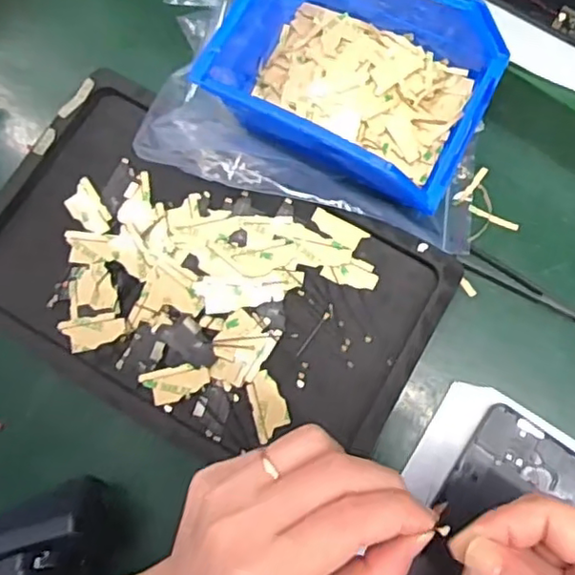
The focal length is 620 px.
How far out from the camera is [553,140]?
0.362 meters

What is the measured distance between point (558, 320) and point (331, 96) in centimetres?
18.3

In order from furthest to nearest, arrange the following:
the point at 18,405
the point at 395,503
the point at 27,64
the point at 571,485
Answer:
the point at 27,64 > the point at 18,405 > the point at 571,485 > the point at 395,503

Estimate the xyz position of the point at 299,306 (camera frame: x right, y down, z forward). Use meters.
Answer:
(0.008, 0.010, 0.348)

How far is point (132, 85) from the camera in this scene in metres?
0.378

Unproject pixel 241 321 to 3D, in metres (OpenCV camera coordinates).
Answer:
(-0.024, 0.018, 0.347)

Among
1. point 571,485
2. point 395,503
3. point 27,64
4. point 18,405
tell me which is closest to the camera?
point 395,503

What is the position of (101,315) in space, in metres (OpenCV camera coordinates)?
(-0.100, 0.014, 0.360)

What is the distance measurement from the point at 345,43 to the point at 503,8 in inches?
4.74

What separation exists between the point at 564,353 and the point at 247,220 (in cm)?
19.6

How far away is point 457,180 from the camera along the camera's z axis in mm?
360

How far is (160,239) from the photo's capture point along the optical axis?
0.361 metres

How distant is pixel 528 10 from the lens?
15.14 inches

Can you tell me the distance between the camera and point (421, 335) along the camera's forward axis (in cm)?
33.2

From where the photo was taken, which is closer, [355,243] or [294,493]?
[294,493]

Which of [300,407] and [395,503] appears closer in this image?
[395,503]

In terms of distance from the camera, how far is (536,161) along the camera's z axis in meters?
0.360

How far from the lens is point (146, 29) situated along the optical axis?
42.4cm

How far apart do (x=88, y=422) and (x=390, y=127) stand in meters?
0.231

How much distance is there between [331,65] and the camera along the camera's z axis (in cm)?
35.2

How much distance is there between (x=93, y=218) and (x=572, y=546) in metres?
0.295

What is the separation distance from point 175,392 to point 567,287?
0.227 m

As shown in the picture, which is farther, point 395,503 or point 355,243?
point 355,243
